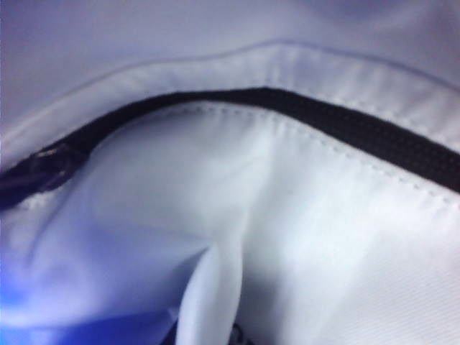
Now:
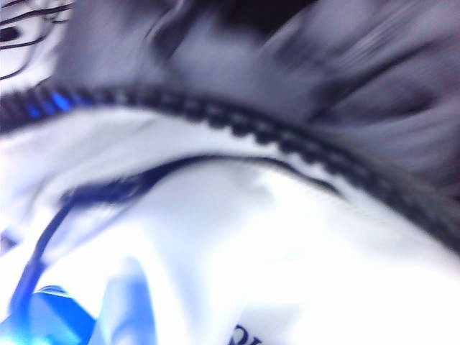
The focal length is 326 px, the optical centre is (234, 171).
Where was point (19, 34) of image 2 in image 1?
out of view
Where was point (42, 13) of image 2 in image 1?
out of view
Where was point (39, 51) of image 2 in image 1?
out of view
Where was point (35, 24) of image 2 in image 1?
out of view
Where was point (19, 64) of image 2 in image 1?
out of view
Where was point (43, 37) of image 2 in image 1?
out of view
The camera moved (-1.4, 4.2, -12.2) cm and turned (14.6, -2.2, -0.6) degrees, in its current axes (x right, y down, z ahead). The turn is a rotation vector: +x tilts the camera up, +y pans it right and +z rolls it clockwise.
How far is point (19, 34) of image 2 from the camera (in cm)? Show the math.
Match in image 1: out of view, so can't triangulate
Depth ≈ 50.0 cm
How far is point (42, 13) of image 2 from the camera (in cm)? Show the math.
Match in image 1: out of view, so can't triangulate
Depth ≈ 51.8 cm
